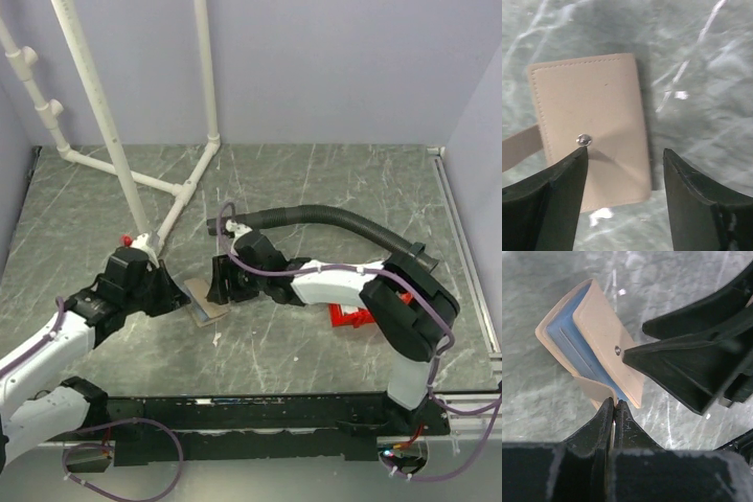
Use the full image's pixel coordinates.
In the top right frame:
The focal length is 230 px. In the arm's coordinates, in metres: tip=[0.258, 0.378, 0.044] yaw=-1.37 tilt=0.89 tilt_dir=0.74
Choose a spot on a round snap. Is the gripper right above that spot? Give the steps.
Round snap: pixel (584, 139)
Spot straight below the gripper: (633, 149)
Error right in the picture ≈ -0.025 m
Error up in the picture ≈ 0.008 m
Picture right, in the arm's axes = (cos(yaw), sin(yaw)) = (cos(-1.37), sin(-1.37)) = (0.199, -0.980)
Picture up, in the arm's axes = (-sin(yaw), cos(yaw)) = (0.980, 0.199)
Move = error right × picture right + error up × picture up = -0.025 × (0.199, -0.980) + 0.008 × (0.980, 0.199) = (0.003, 0.026) m
Target = tip + move = (0.258, 0.378) + (0.003, 0.026) = (0.261, 0.404) m
Distance to move = √(0.003² + 0.026²) = 0.026 m
Lined up (within 0.02 m)? 0.026 ≥ 0.02, so no
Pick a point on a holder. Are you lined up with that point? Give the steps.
Holder: pixel (590, 104)
Spot straight below the gripper: (633, 149)
Error right in the picture ≈ -0.020 m
Error up in the picture ≈ 0.032 m
Picture right, in the arm's axes = (cos(yaw), sin(yaw)) = (cos(-1.37), sin(-1.37)) = (0.199, -0.980)
Picture up, in the arm's axes = (-sin(yaw), cos(yaw)) = (0.980, 0.199)
Move = error right × picture right + error up × picture up = -0.020 × (0.199, -0.980) + 0.032 × (0.980, 0.199) = (0.027, 0.026) m
Target = tip + move = (0.258, 0.378) + (0.027, 0.026) = (0.285, 0.404) m
Distance to move = √(0.027² + 0.026²) = 0.037 m
Lined up (within 0.02 m)? 0.037 ≥ 0.02, so no
